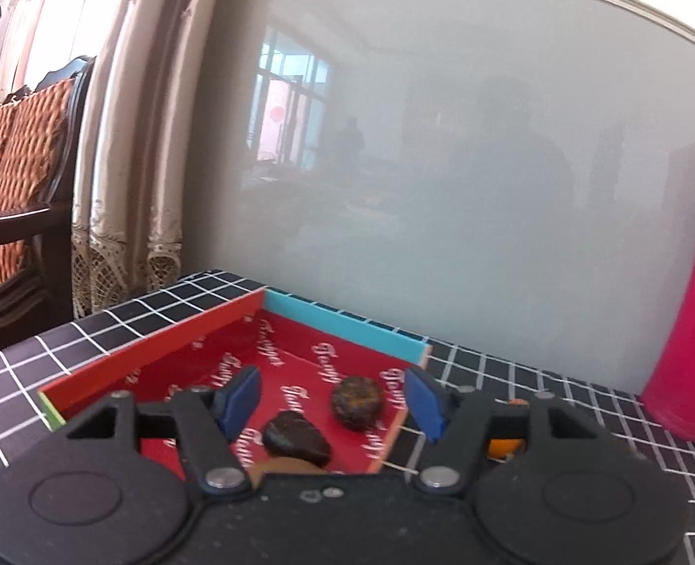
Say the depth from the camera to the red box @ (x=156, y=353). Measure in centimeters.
22.9 centimeters or so.
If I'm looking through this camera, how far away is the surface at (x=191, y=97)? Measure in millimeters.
Close to 493 millimeters.
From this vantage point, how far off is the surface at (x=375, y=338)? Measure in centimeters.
The surface at (x=375, y=338) sits about 31.9 centimeters away.
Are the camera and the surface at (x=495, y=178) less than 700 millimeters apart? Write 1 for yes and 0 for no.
1
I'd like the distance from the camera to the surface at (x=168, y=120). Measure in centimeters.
The camera is 48.9 centimeters from the surface at (x=168, y=120).
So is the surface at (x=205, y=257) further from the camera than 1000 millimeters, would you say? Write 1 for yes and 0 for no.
0
